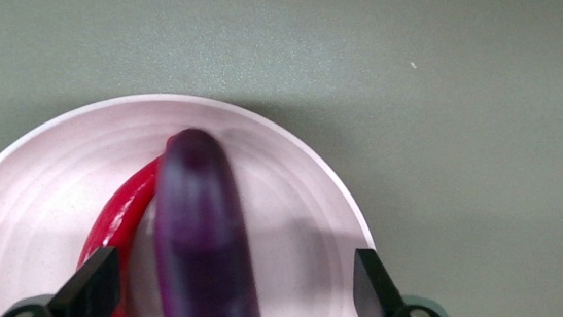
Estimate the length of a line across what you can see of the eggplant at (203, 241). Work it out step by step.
True size ≈ 4.0 cm
Opposite edges: (154, 250), (246, 234)
Apparent size = √((246 - 154)² + (250 - 234)²) = 93 px
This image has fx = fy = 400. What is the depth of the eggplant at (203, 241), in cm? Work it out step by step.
Distance from the camera = focal length × true size / apparent size = 400 × 4.0 / 93 = 17.2 cm
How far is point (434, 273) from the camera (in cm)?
20.8
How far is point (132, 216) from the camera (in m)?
0.179
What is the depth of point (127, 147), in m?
0.184
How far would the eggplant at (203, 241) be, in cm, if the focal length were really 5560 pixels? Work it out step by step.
Distance from the camera = focal length × true size / apparent size = 5560 × 4.0 / 93 = 239.1 cm
